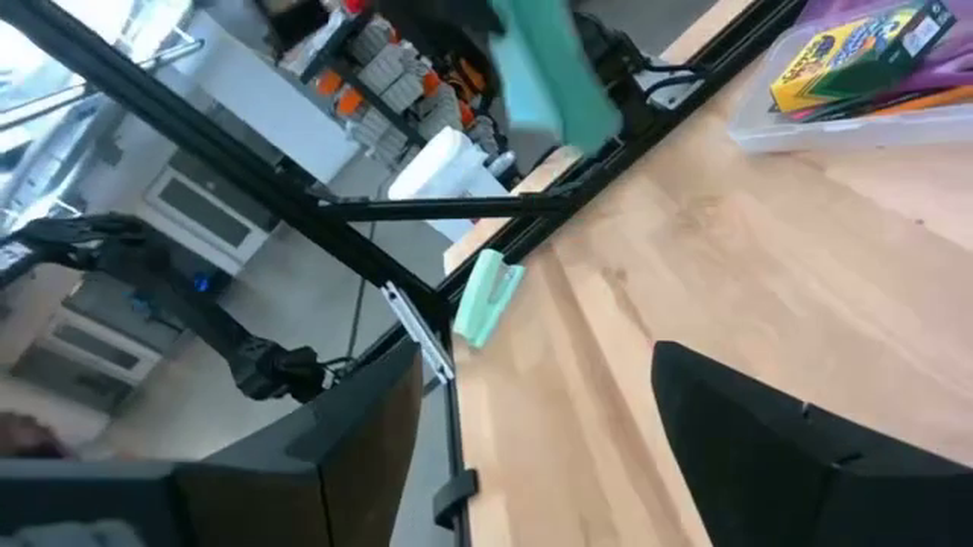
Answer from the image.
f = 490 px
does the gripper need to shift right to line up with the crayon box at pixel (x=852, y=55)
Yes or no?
yes
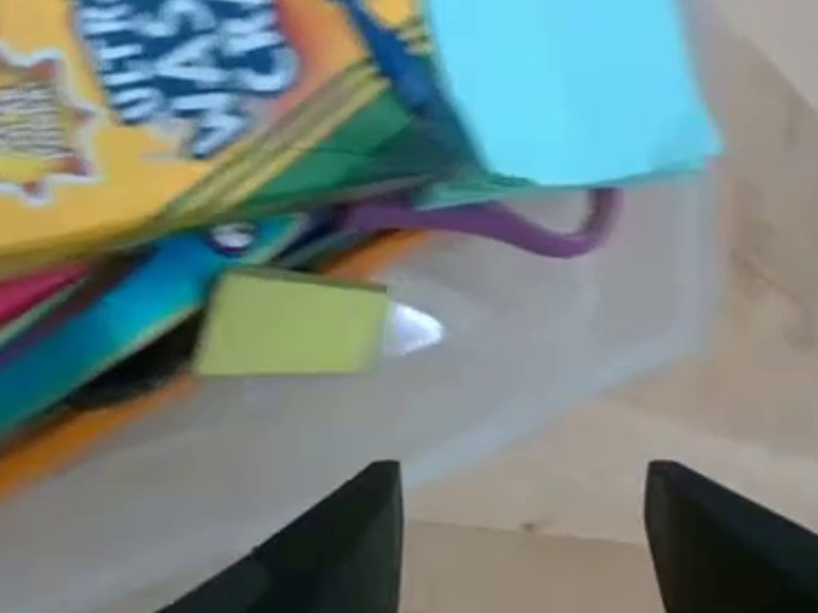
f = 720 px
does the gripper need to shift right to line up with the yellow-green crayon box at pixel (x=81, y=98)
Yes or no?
no
